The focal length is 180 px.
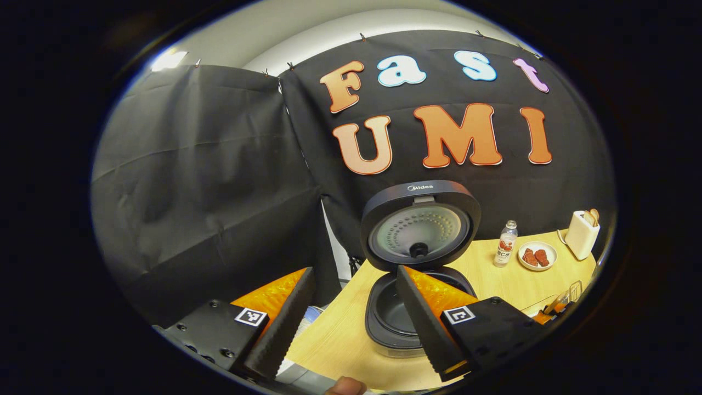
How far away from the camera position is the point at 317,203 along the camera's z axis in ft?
3.50

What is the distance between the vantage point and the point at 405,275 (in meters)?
0.12

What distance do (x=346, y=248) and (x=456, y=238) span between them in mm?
991

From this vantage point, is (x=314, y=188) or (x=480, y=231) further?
(x=314, y=188)

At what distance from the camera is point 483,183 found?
570 millimetres

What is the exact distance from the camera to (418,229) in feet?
0.99

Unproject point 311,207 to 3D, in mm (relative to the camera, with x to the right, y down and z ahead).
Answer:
(-238, 57, 1015)

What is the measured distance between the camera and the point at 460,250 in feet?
0.96

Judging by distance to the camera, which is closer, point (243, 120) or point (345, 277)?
point (243, 120)

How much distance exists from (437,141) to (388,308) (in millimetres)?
684

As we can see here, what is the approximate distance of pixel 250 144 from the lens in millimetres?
697

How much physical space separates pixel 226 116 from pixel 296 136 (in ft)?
1.61

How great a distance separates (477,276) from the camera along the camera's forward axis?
1.342ft

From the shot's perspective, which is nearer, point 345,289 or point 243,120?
point 345,289

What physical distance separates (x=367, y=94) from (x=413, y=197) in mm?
747

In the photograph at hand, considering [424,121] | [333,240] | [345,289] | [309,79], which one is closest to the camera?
[345,289]

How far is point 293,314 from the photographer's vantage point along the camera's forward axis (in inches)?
3.24

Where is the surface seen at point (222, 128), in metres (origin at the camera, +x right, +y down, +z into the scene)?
(-0.564, -0.352, 0.553)

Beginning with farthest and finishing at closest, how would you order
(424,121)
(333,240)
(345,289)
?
1. (333,240)
2. (424,121)
3. (345,289)

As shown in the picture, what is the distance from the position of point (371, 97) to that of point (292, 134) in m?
0.54

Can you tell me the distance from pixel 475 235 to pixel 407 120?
0.66 m

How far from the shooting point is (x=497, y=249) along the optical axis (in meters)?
0.41

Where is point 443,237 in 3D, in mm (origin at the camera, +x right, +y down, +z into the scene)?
(177, 85, 301)
